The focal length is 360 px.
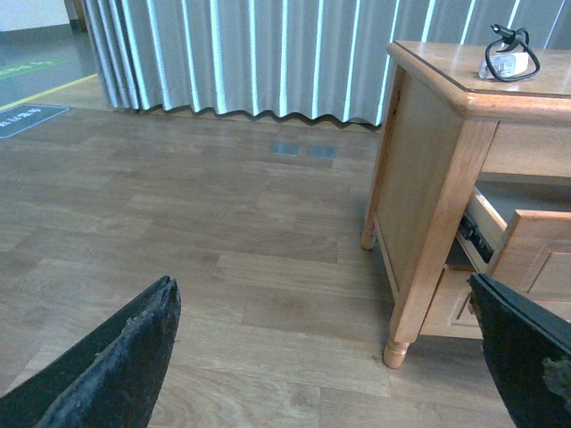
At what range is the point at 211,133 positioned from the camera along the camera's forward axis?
1.844 m

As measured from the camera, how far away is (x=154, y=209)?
1.180 metres

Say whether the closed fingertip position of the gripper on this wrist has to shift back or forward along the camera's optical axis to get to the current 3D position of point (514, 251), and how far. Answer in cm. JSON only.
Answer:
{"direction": "forward", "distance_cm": 27.4}

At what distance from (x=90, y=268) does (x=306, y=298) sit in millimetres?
564

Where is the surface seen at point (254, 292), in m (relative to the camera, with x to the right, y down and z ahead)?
(-0.073, 0.177, 0.861)

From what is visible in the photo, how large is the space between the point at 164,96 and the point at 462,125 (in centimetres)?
192.5

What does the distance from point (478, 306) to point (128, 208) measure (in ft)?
4.035

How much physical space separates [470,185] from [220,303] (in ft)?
1.936

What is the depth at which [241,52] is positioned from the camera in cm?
185.0

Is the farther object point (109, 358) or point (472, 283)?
point (472, 283)

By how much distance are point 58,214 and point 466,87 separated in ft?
3.940

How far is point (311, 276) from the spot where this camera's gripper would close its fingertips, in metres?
0.820

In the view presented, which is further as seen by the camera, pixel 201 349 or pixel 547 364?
pixel 201 349

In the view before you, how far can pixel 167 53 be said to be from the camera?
188.9 centimetres

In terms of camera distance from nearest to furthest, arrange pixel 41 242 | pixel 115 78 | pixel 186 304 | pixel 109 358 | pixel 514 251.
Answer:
pixel 109 358
pixel 514 251
pixel 186 304
pixel 41 242
pixel 115 78

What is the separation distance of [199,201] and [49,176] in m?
0.639

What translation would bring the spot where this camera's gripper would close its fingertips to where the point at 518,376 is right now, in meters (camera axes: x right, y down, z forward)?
(0.043, 0.018, -0.021)

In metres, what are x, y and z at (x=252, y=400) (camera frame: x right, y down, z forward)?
(-0.059, 0.322, 0.627)

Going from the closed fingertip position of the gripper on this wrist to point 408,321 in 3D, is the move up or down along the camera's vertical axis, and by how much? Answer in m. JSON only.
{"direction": "down", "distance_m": 0.154}

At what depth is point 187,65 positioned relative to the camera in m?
1.895

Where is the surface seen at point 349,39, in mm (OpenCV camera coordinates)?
(323, -902, 1780)

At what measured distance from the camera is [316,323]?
2.559 feet

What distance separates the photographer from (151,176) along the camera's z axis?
1385 mm

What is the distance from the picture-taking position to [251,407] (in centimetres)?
61.5

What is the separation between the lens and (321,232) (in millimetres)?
1087

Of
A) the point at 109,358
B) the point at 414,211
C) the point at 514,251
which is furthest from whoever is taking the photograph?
the point at 414,211

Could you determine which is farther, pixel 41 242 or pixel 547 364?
pixel 41 242
